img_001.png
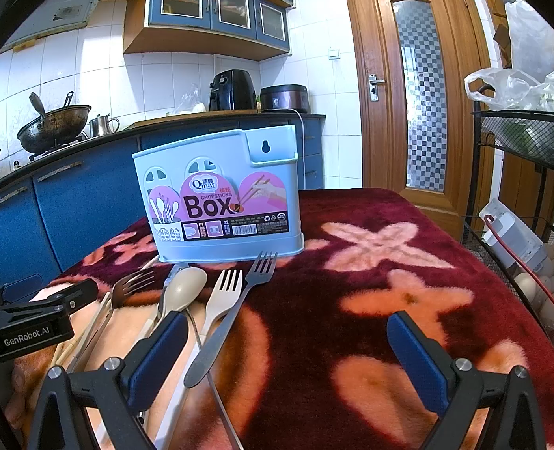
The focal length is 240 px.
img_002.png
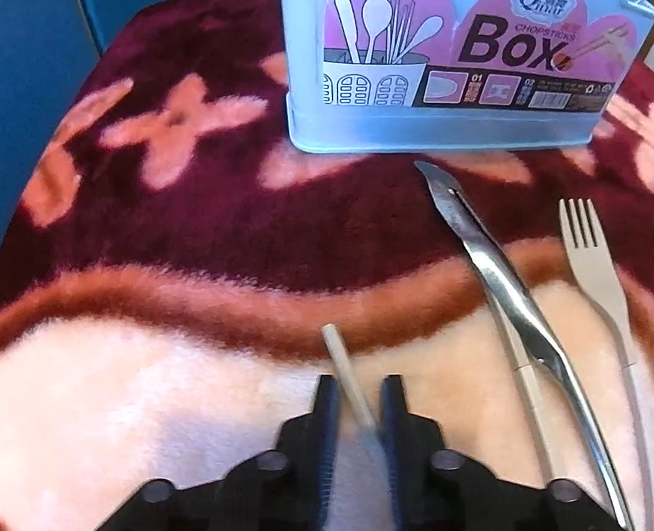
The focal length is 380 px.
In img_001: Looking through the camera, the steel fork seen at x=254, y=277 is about 0.222 meters away.
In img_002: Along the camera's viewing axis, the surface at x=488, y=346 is 0.125 meters out.
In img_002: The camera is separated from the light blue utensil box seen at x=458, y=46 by 0.131 meters.
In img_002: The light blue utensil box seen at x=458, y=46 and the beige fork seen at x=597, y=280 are 0.116 meters apart.
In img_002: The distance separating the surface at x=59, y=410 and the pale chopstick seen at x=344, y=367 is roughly 0.114 meters.
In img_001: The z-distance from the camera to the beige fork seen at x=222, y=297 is 0.192 meters.
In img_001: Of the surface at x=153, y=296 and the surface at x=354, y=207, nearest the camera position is the surface at x=153, y=296.
